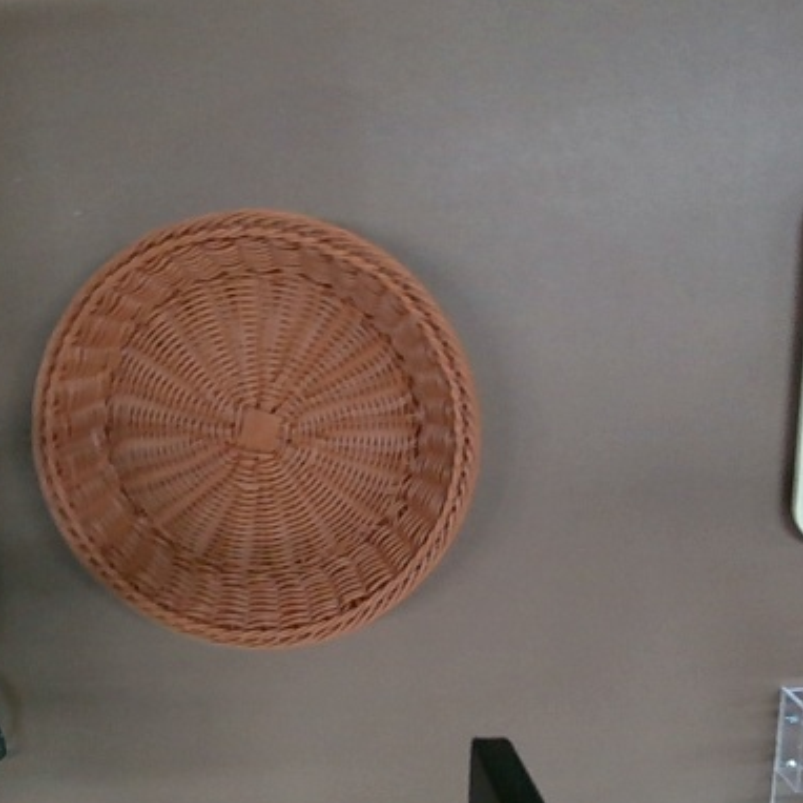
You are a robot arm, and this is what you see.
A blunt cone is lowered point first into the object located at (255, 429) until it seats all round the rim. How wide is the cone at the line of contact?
around 10.9 inches
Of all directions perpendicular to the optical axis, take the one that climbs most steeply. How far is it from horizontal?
around 10 deg
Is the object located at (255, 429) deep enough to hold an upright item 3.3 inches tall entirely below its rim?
no
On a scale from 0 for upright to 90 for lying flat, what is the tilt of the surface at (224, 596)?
around 39 deg
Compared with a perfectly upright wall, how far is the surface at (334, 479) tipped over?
around 88 deg
